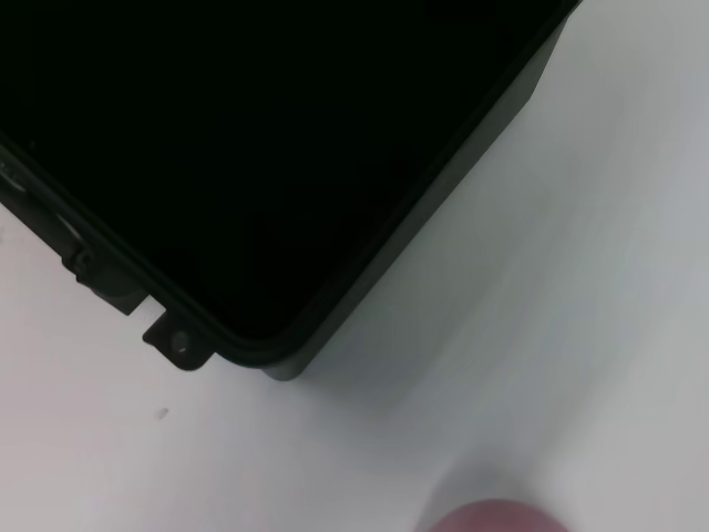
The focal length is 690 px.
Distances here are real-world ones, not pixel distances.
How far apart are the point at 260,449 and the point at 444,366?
87 mm

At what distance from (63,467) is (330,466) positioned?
0.365 feet

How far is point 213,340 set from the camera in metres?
0.207

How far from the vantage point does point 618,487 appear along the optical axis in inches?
11.66

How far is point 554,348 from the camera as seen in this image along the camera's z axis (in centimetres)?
30.6

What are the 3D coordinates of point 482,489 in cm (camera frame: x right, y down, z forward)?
(6.2, 9.7, 29.3)

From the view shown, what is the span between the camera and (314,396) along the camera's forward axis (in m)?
0.297

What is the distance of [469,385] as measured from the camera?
0.987 feet

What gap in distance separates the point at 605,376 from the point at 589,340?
17mm

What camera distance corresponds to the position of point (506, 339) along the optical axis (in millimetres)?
306

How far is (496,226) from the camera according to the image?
315mm

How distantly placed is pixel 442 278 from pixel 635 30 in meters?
0.156

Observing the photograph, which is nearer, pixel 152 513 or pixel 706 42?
pixel 152 513

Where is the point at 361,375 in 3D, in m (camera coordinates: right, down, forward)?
(0.011, 0.050, 0.300)

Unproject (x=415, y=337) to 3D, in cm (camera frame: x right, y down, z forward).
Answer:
(3.5, 3.4, 30.4)

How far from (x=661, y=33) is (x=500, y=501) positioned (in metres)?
0.233

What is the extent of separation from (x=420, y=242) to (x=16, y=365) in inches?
7.32

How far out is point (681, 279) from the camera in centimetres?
31.4

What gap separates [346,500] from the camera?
0.289 metres

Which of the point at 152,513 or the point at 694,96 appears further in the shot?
the point at 694,96
